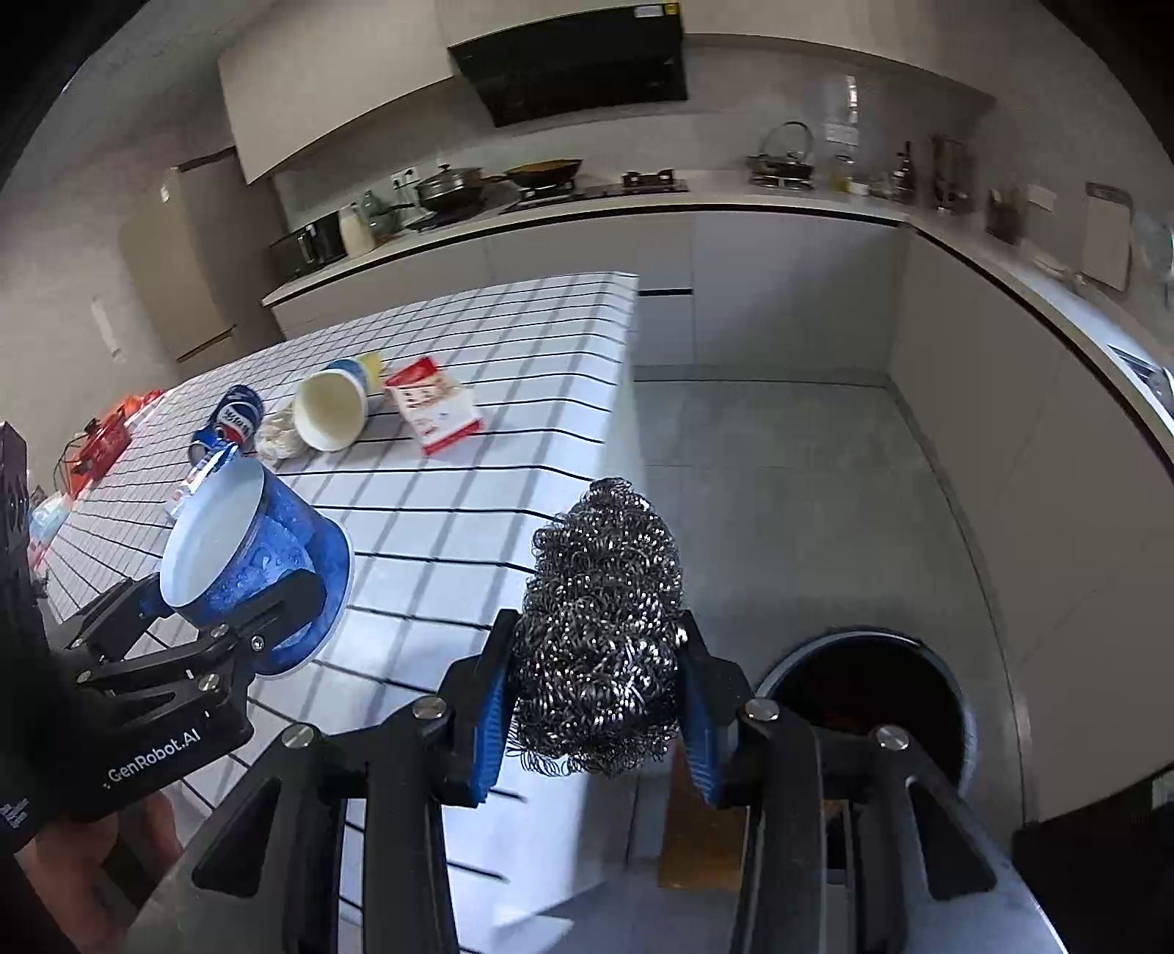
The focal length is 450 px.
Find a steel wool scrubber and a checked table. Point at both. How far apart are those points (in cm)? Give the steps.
Steel wool scrubber: pixel (599, 632), depth ≈ 9.8 cm
Checked table: pixel (470, 470), depth ≈ 29.5 cm
Difference in the image plane ≈ 9.7 cm
Depth difference = 29.5 − 9.8 = 19.7 cm
Total distance = √(difference in the image plane² + depth difference²) = √(9.7² + 19.7²) = 22.0 cm
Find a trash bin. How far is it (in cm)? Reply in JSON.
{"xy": [866, 705], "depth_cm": 40.4}
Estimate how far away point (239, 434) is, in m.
0.374
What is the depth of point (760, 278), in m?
1.419
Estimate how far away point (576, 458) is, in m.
0.294
